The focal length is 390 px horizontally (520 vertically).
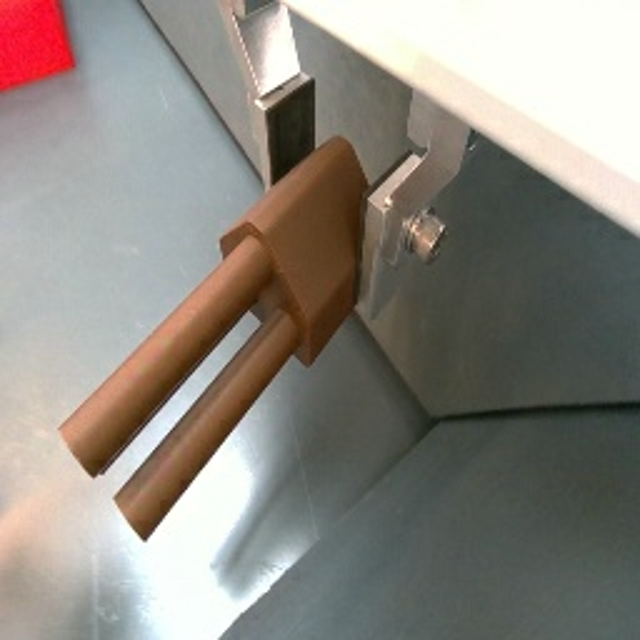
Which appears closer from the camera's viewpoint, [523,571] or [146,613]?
[523,571]

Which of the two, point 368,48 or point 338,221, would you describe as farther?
point 338,221

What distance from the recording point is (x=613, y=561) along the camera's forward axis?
0.106 meters

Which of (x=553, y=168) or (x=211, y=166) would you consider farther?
(x=211, y=166)

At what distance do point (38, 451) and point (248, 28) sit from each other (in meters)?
0.178

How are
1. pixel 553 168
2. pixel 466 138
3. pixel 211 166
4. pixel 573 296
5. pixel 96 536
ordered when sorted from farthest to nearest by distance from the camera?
pixel 211 166
pixel 96 536
pixel 573 296
pixel 466 138
pixel 553 168

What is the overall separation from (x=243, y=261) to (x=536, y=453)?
0.395 feet

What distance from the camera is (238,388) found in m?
0.109

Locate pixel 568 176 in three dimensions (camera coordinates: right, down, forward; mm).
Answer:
(41, -17, 62)

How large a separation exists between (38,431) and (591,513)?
236 millimetres

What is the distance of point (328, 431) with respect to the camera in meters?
0.194

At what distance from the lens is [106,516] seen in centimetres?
17.7

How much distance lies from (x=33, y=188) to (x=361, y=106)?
228 mm

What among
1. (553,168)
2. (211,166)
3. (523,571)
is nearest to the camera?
(553,168)

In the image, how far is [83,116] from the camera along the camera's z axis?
30.3 centimetres

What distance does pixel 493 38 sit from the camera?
0.065 metres

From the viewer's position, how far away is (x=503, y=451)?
0.153 metres

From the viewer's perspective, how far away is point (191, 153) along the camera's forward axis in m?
0.283

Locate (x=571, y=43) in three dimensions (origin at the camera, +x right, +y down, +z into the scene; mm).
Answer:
(40, -32, 60)

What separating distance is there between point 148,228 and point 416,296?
17.2 centimetres

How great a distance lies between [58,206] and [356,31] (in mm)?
255

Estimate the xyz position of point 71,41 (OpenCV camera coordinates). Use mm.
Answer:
(-218, -189, 349)

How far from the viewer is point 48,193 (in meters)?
0.266
